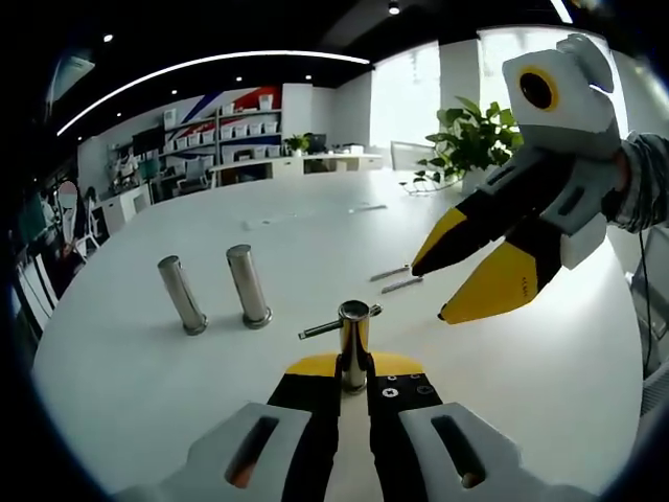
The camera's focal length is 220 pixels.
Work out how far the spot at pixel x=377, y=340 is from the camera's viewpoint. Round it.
16 cm
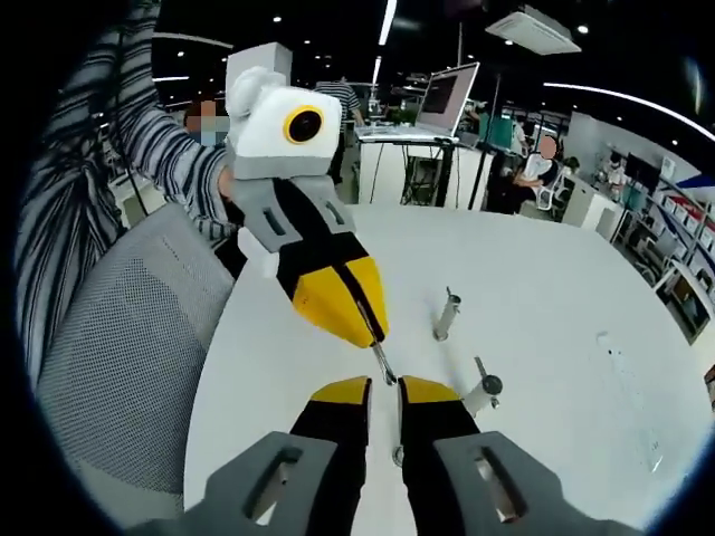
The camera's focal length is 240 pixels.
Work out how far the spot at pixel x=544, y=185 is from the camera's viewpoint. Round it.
181 cm
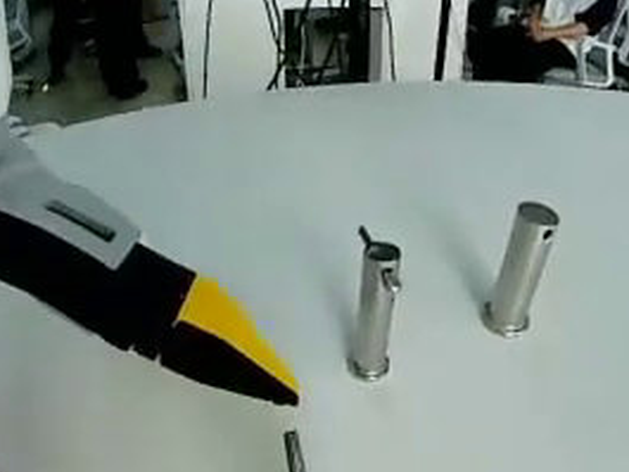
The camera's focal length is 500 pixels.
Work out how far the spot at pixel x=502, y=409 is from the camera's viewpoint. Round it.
19 cm
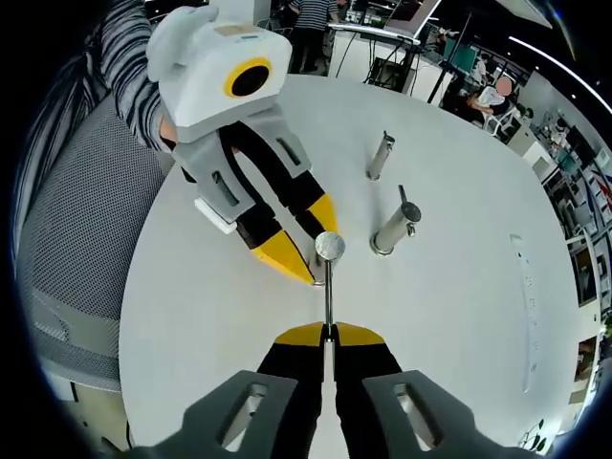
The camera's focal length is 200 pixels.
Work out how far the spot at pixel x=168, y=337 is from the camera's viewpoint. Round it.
13 cm
